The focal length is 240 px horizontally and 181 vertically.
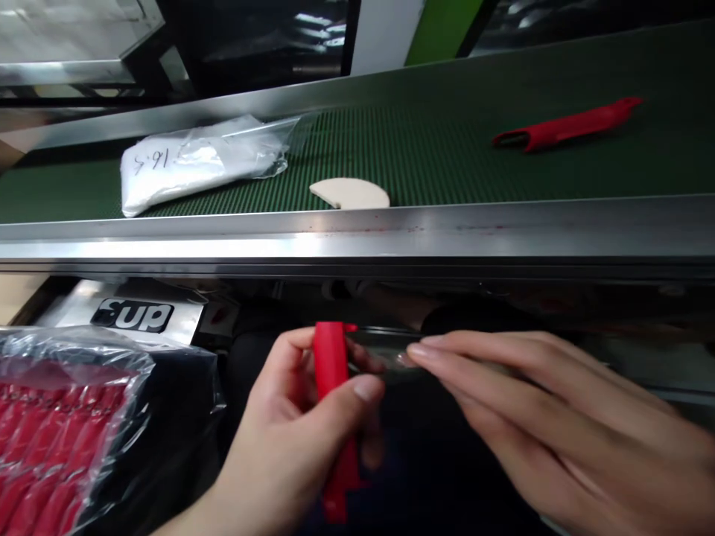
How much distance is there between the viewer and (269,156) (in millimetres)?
283

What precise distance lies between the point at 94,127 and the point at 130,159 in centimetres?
25.3

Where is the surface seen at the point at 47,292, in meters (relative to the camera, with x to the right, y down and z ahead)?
(-0.721, 0.078, 0.397)

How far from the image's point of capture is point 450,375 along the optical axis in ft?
0.391

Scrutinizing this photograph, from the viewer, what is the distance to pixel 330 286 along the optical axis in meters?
0.694

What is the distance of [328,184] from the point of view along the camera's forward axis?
26.5 cm

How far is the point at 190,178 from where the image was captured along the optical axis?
0.849 ft

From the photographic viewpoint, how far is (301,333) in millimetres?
149

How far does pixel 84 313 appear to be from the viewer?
38.0cm

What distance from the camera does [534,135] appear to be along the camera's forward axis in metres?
0.290

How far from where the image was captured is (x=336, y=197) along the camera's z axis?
0.851 ft

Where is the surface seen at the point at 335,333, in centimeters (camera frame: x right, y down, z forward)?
(-1.3, 5.0, 13.8)

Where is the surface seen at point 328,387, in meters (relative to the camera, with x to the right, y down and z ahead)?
(-0.017, 0.089, 0.133)

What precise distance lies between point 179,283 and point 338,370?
33.8 cm
